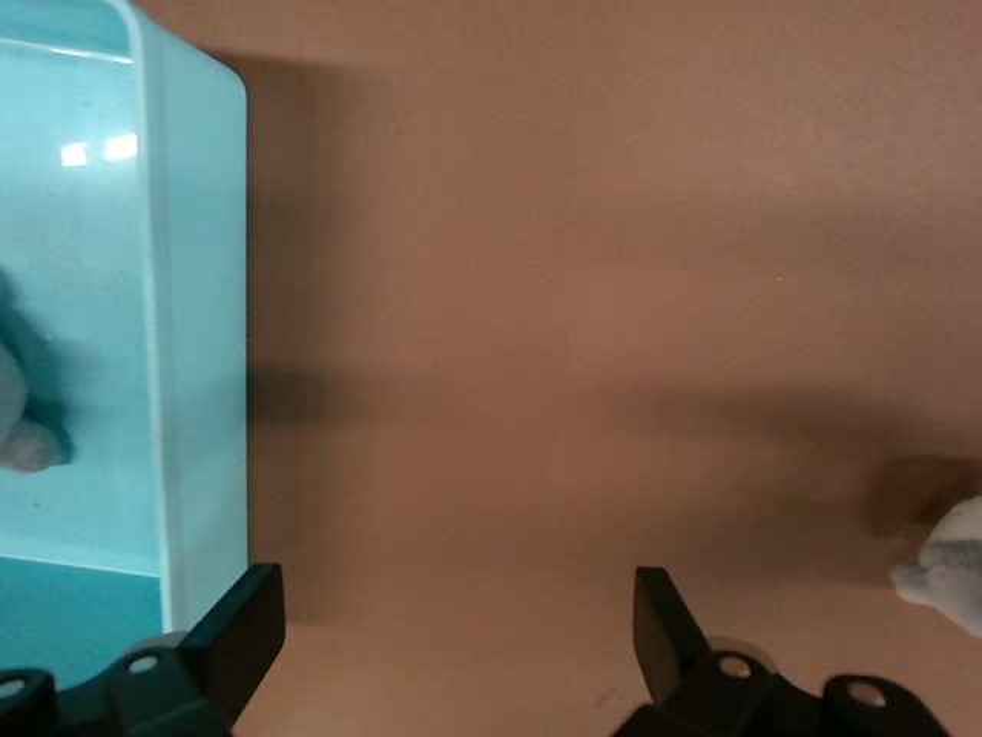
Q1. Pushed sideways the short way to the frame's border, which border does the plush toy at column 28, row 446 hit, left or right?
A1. left

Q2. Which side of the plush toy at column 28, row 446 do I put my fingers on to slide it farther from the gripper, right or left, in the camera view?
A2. right

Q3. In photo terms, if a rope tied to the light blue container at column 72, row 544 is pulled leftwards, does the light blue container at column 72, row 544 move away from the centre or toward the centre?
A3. away from the centre

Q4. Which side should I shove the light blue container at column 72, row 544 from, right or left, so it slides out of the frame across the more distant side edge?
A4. left

